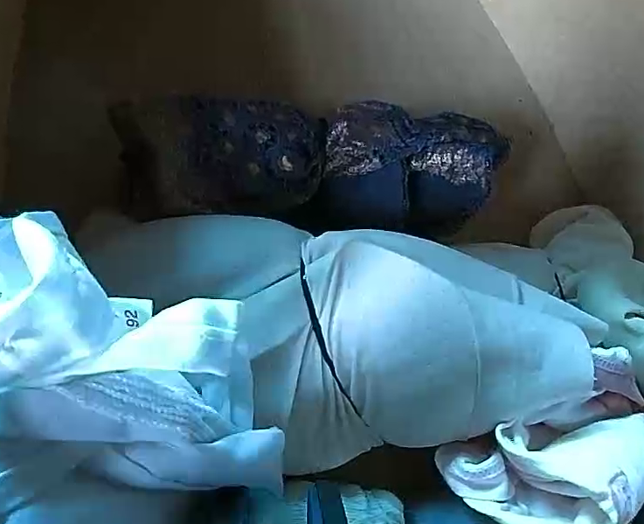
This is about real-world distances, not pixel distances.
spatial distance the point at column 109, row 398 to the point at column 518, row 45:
11 inches
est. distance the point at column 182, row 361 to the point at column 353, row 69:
8 inches
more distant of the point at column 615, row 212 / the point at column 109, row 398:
the point at column 615, row 212
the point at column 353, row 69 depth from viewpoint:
10 inches
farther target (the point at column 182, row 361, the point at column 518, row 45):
the point at column 518, row 45
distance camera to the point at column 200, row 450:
3 inches
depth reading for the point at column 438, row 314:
5 inches
